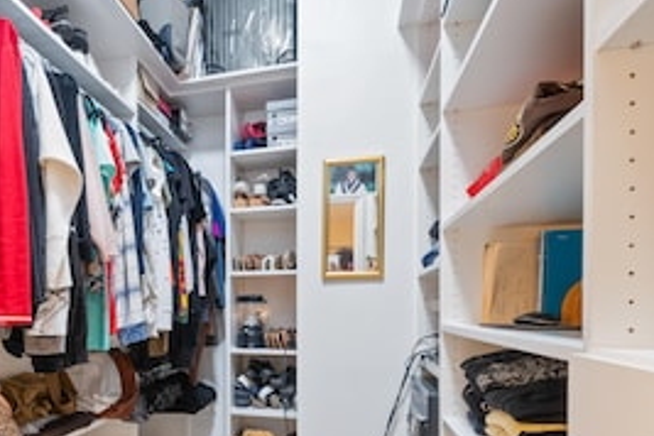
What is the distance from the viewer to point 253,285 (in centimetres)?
251

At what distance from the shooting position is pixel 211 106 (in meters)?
2.64

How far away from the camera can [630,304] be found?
69 centimetres

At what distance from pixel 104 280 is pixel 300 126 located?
128cm

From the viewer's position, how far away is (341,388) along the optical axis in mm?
2082

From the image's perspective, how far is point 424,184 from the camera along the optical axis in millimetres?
2189

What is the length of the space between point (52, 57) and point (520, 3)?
1.17m

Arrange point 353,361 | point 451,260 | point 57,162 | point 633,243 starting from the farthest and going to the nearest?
point 353,361
point 451,260
point 57,162
point 633,243

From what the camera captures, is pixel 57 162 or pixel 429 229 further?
pixel 429 229

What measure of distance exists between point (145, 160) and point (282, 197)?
0.90 meters

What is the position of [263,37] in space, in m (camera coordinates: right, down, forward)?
(-0.37, -0.81, 2.52)

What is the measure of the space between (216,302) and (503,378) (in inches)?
55.3

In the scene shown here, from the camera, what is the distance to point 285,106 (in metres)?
2.46

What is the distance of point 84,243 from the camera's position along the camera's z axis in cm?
112

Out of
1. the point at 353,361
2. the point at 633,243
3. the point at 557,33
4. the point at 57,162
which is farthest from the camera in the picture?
the point at 353,361

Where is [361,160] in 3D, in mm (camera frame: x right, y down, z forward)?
(80, -201, 2237)

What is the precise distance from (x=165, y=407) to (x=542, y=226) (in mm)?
1534

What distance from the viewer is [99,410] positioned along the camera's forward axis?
145 centimetres

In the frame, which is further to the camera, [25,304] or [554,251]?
[554,251]

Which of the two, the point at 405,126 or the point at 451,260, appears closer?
the point at 451,260

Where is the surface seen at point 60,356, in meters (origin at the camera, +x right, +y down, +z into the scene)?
(-0.68, 0.35, 1.08)

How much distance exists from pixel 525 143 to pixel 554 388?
19.2 inches

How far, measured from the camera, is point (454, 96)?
4.99ft
